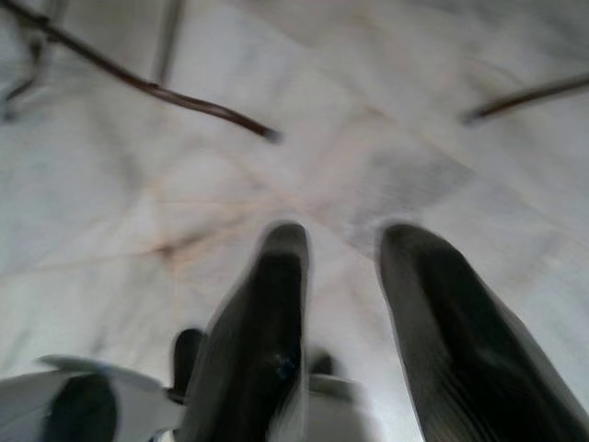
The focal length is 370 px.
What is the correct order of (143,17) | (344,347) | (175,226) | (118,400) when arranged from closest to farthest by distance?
(118,400) → (344,347) → (175,226) → (143,17)

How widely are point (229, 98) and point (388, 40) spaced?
38.3 cm

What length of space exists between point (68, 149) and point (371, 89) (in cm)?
68.1

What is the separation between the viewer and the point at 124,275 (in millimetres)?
711

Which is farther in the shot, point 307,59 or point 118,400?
point 307,59

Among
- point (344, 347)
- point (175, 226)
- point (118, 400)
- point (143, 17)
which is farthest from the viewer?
point (143, 17)

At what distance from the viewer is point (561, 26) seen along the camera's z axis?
32.88 inches

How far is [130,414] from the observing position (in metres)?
0.353

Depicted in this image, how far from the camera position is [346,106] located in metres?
0.803

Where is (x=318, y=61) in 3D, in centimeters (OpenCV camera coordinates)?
(5.1, -35.1, 83.1)

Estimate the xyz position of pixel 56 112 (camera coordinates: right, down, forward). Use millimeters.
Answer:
(-545, -241, 844)

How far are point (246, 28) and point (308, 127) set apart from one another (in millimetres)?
293

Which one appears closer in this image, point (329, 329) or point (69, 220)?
point (329, 329)

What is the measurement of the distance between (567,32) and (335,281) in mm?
769

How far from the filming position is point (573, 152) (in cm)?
77.3

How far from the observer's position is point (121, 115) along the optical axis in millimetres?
825

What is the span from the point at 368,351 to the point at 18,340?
651 mm

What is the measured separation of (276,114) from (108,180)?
0.386 meters

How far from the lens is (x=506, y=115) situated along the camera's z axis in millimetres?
800

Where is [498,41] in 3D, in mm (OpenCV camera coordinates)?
(455, -397, 835)

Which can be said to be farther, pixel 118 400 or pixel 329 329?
pixel 329 329

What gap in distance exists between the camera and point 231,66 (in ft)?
2.735

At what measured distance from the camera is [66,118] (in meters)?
0.838
